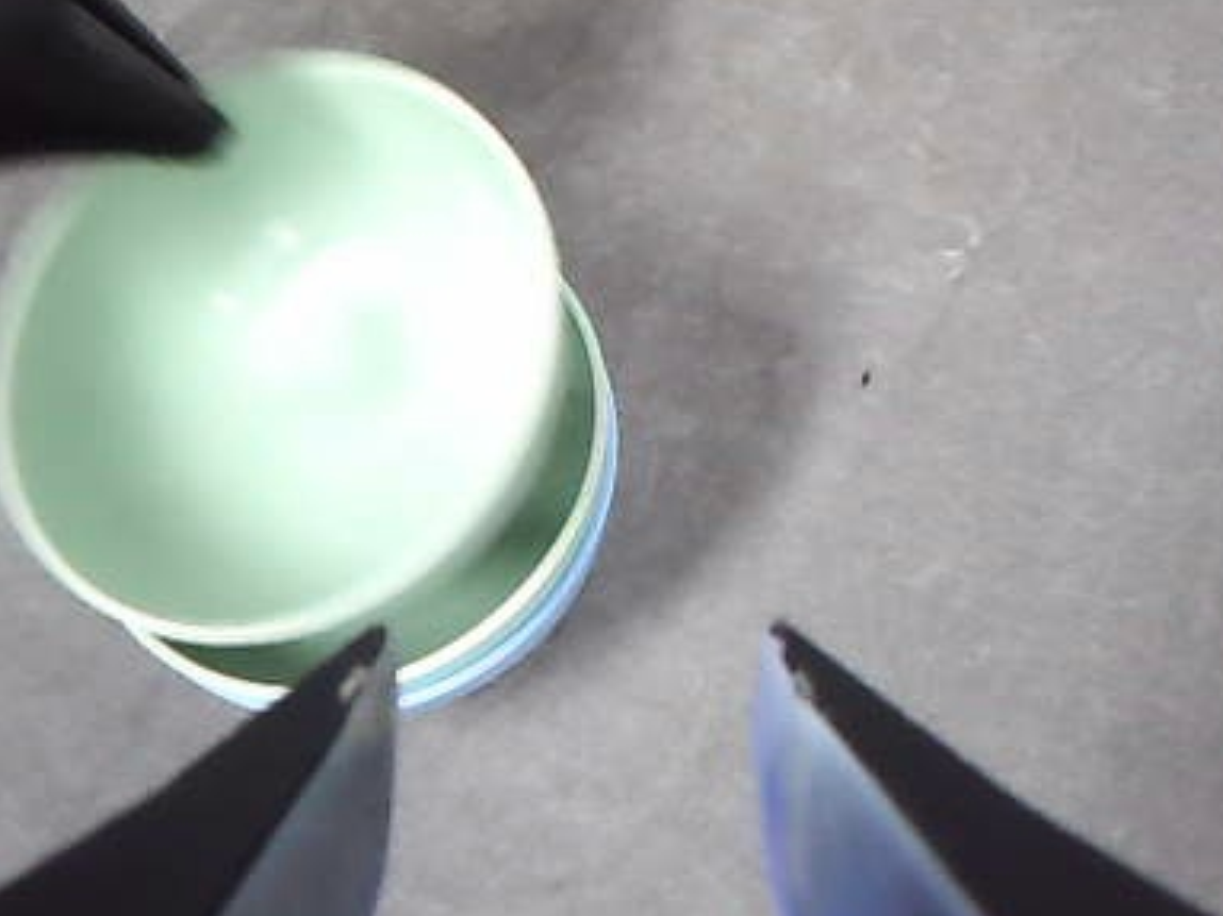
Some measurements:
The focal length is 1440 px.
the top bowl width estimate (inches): 5
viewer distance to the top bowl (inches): 14
